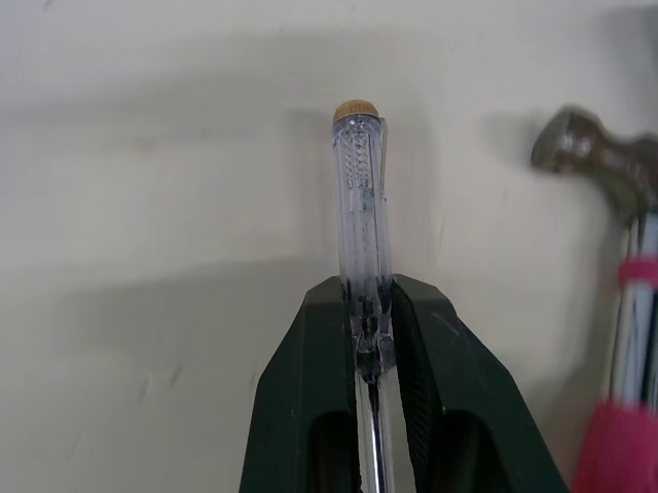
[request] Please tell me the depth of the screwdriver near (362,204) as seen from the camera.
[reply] The depth is 97 mm.
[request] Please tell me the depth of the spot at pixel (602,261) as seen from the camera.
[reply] The depth is 113 mm.
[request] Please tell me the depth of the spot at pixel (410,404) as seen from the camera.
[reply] The depth is 76 mm.
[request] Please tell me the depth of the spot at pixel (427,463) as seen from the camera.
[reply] The depth is 67 mm.
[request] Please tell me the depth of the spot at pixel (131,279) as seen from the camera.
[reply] The depth is 103 mm.
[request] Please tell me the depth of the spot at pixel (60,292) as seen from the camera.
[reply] The depth is 101 mm.
